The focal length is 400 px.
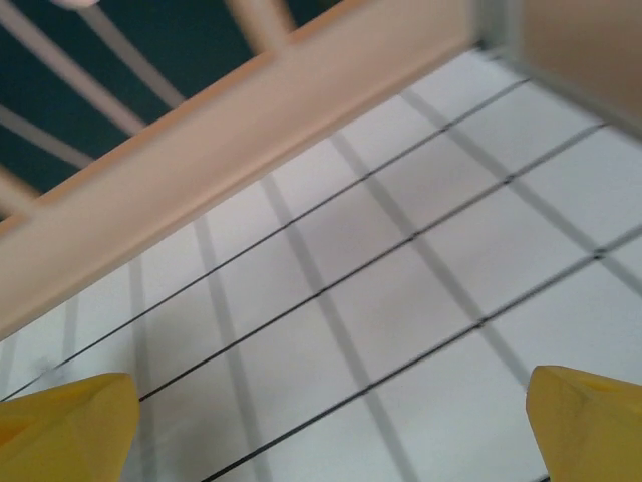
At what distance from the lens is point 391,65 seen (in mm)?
507

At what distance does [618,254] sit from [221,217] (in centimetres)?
39.9

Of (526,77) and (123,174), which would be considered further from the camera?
(123,174)

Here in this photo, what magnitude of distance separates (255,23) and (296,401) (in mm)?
383

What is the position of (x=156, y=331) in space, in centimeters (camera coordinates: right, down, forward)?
(-17.5, 9.3, 42.3)

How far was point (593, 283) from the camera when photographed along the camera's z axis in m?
0.285

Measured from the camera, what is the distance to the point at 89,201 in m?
0.482

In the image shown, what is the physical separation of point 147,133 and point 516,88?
16.27 inches

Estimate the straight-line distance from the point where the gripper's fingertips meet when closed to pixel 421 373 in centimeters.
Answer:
22.5

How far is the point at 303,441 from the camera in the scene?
0.985 feet

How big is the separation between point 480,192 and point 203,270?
0.304m

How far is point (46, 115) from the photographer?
1.349 ft

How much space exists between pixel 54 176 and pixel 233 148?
0.678ft

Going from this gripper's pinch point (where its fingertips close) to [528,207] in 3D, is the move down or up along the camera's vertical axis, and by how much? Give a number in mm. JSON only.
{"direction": "up", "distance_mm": 67}

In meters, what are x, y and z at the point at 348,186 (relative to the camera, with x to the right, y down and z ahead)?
(0.031, -0.065, 0.435)

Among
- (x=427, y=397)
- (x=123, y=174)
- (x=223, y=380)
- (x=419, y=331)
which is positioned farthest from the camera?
(x=123, y=174)

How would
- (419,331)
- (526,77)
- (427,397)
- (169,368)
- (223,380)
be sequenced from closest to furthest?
(427,397) → (419,331) → (223,380) → (169,368) → (526,77)

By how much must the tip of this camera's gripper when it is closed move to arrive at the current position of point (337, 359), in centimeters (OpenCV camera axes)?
(1.2, 6.0, 23.4)

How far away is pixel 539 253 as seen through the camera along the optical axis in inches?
12.30

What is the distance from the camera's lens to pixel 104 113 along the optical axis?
0.429 metres

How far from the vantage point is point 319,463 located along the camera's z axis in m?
0.287

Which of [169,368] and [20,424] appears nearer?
[20,424]

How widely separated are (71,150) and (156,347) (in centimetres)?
24.2

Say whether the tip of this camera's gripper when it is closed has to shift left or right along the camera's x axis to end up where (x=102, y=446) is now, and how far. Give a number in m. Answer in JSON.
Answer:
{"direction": "left", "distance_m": 0.047}

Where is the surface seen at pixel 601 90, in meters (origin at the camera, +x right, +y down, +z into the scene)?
(0.278, -0.153, 0.388)

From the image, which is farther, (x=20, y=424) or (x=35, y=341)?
(x=35, y=341)

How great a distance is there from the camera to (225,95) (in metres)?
0.459
